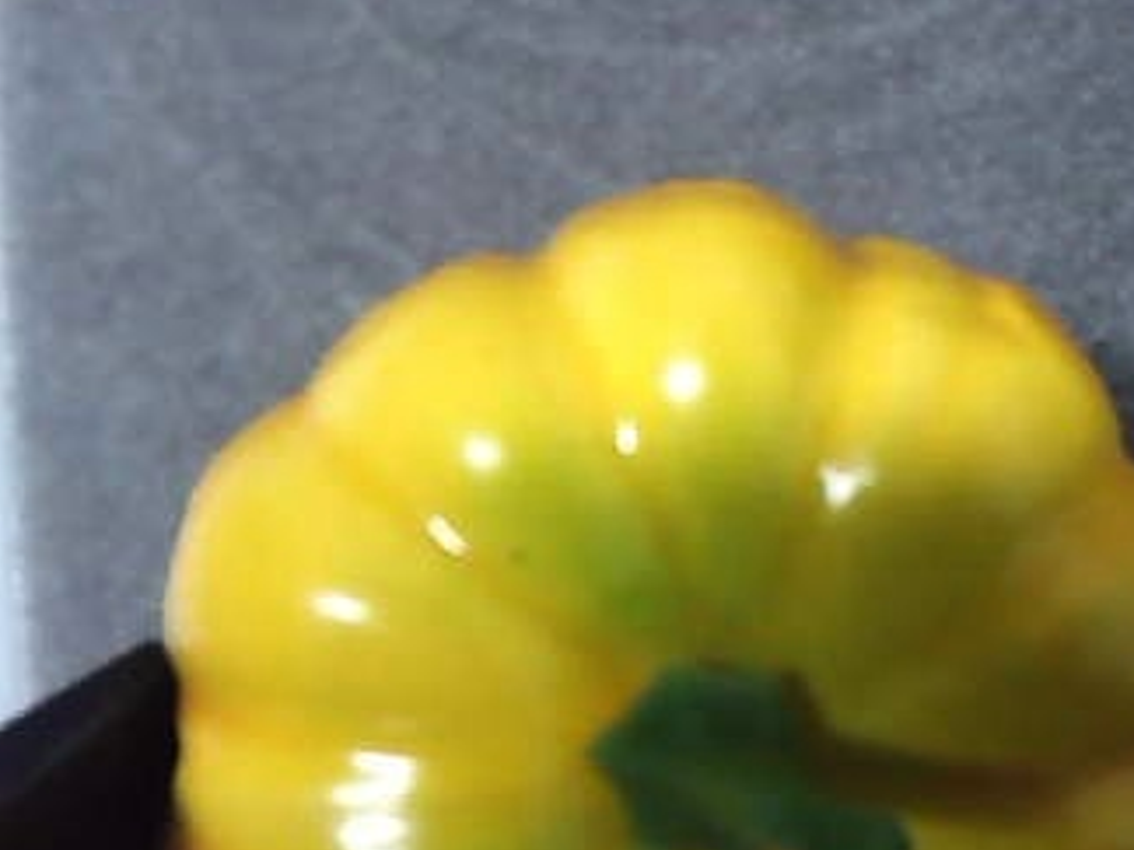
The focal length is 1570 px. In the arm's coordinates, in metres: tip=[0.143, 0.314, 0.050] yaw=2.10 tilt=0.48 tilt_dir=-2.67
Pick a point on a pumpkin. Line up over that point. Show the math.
Pumpkin: at (705, 673)
Spot straight below the gripper: (709, 691)
Offset right in the picture: about -0.002 m
Offset up in the picture: about 0.006 m
Picture right, in the arm's axes = (cos(yaw), sin(yaw)) = (cos(2.10), sin(2.10)) = (-0.505, 0.863)
Picture up, in the arm's axes = (-sin(yaw), cos(yaw)) = (-0.863, -0.505)
Move = offset right * picture right + offset up * picture up = -0.002 * (-0.505, 0.863) + 0.006 * (-0.863, -0.505) = (-0.004, -0.005) m
New position = tip + move = (0.143, 0.314) + (-0.004, -0.005) = (0.139, 0.309) m
Distance to move = sqrt((-0.004)^2 + (-0.005)^2) = 0.006 m
Lined up before moving (within 0.02 m)? 0.006 < 0.02, so yes
